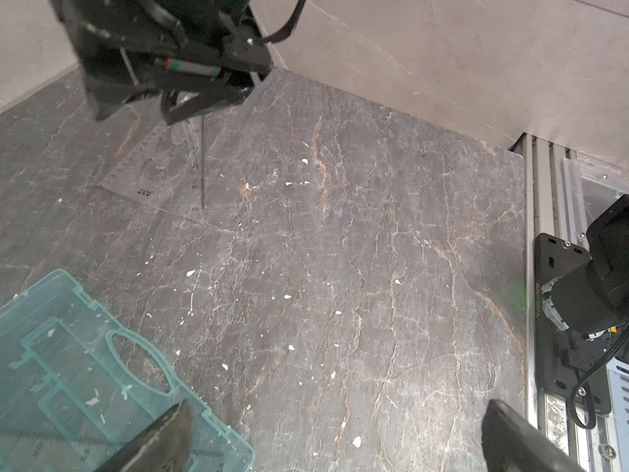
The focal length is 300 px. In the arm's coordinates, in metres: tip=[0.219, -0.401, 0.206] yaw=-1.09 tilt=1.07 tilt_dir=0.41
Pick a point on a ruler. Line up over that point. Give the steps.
Ruler: at (151, 172)
Spot straight below the gripper: (312, 452)
Gap right in the picture ≈ -0.212 m
Gap up in the picture ≈ 0.277 m
Picture right, in the arm's axes = (cos(yaw), sin(yaw)) = (cos(-1.09), sin(-1.09)) = (0.462, -0.887)
Picture up, in the arm's axes = (-sin(yaw), cos(yaw)) = (0.887, 0.462)
Move = gap right * picture right + gap up * picture up = -0.212 * (0.462, -0.887) + 0.277 * (0.887, 0.462) = (0.148, 0.316) m
Target = tip + move = (0.219, -0.401) + (0.148, 0.316) = (0.367, -0.085) m
Length of the move = sqrt(0.148^2 + 0.316^2) = 0.349 m
Lined up before moving (within 0.02 m)? 0.349 >= 0.02, so no
